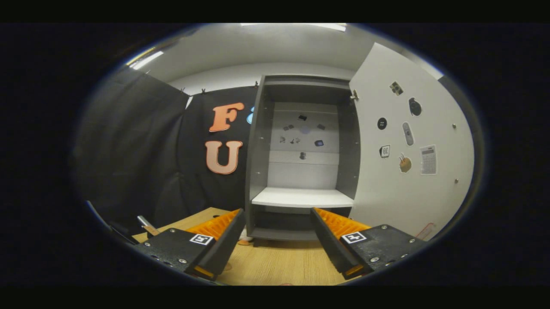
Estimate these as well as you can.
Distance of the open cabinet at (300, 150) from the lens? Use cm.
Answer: It's 77.1 cm away.
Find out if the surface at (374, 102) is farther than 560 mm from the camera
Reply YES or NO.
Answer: NO
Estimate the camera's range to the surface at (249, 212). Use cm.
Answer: Close to 45.1 cm.
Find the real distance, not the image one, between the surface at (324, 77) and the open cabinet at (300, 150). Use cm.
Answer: It comes to 46.7 cm.
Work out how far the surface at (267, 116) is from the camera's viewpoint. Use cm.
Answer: Depth: 62.6 cm.
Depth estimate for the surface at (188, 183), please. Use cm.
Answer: The depth is 101.6 cm.
